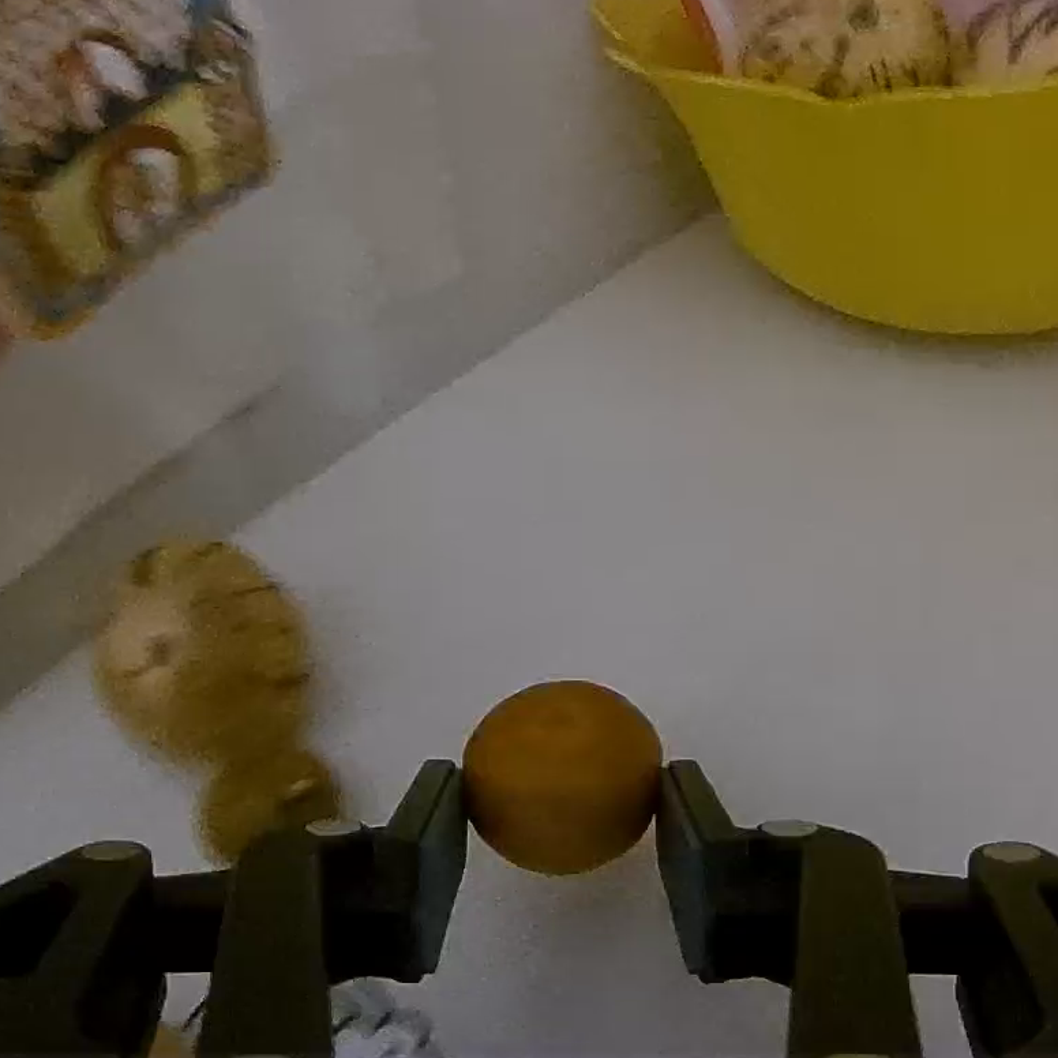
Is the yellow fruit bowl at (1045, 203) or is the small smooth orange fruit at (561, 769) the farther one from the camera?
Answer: The yellow fruit bowl.
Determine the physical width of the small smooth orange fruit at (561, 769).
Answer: ~2.7 centimeters.
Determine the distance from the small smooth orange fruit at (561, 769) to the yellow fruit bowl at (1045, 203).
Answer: ~18.3 centimeters.
